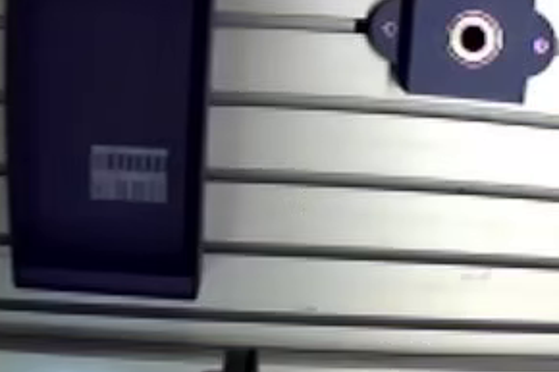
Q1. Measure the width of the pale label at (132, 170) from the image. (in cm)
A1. 3.5

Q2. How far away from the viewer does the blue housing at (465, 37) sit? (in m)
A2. 0.427

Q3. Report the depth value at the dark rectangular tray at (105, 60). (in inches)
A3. 17.1

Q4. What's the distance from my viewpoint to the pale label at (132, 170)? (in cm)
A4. 46.1

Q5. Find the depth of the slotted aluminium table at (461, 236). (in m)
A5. 0.492

